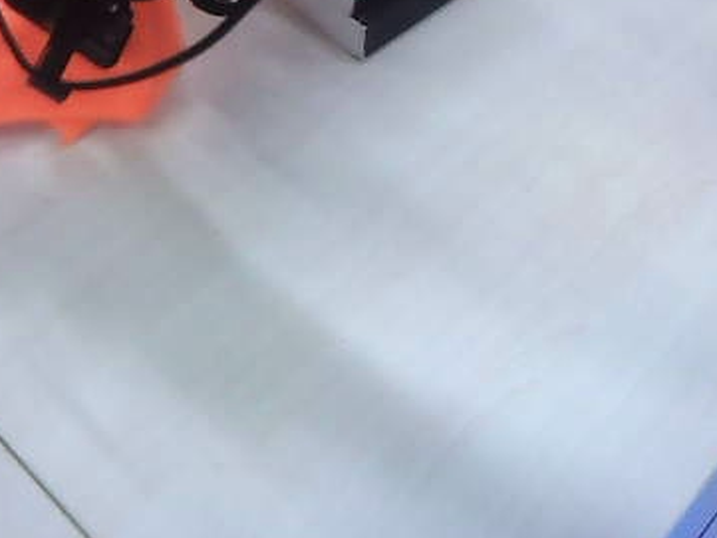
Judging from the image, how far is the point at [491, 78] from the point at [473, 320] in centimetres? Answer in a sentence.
Measured in 3D, the distance from the point at [491, 78] to the point at [473, 320] is 18.9 cm.
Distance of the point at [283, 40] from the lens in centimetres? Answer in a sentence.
From the viewpoint of this photo, the point at [283, 40] is 60.3 cm away.
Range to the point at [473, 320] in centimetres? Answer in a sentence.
The point at [473, 320] sits 50.7 cm from the camera.
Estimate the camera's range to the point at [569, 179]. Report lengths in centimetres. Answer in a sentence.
The distance from the camera to the point at [569, 179] is 57.1 cm.
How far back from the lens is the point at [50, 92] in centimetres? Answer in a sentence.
The depth of the point at [50, 92] is 41.6 cm.
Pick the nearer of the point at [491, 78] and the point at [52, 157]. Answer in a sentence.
Measured from the camera, the closer of the point at [491, 78] and the point at [52, 157] is the point at [52, 157].
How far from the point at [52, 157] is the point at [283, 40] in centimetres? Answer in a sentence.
The segment joining the point at [283, 40] and the point at [52, 157] has a length of 17.4 cm.
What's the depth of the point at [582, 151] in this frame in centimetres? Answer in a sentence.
The z-distance from the camera to the point at [582, 151] is 58.5 cm.
